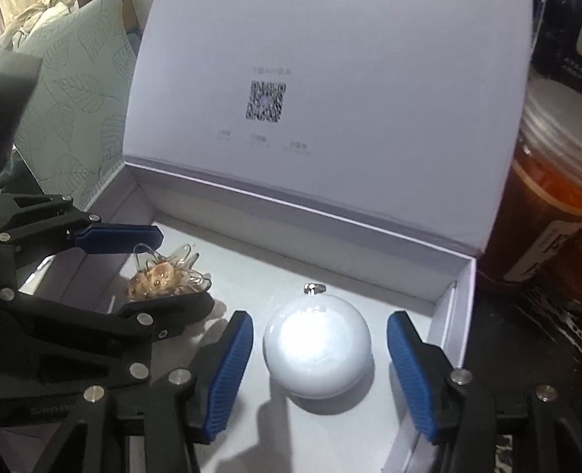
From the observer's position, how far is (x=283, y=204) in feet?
0.474

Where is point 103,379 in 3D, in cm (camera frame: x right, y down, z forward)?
(-6.4, 4.7, 8.0)

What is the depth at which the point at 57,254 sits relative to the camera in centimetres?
15.2

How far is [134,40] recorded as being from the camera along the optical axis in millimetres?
783

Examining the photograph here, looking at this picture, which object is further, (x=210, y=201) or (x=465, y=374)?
(x=210, y=201)

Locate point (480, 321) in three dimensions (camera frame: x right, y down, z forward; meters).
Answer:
(0.111, 0.051, 0.151)

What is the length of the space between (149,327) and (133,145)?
130 mm

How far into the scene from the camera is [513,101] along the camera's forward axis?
88 millimetres

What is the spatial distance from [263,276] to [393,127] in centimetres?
11.6

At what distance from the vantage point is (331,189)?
0.131m

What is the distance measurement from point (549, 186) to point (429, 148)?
0.178ft

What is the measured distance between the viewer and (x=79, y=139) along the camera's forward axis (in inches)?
23.46

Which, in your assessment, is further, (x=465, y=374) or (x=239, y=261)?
(x=239, y=261)

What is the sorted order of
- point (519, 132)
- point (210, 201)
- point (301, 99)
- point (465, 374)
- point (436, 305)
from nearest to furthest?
point (465, 374)
point (519, 132)
point (301, 99)
point (436, 305)
point (210, 201)

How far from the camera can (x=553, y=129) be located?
0.253 ft

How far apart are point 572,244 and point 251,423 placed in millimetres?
200

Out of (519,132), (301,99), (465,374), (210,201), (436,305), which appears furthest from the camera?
(210,201)

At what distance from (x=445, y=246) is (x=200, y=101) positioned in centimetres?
14.2

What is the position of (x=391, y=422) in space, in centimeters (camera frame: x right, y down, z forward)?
(4.9, 9.5, 12.8)

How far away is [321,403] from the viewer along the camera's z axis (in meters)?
0.140

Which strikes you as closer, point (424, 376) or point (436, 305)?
point (424, 376)

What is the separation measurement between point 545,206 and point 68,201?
0.798 feet

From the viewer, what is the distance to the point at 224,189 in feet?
0.516
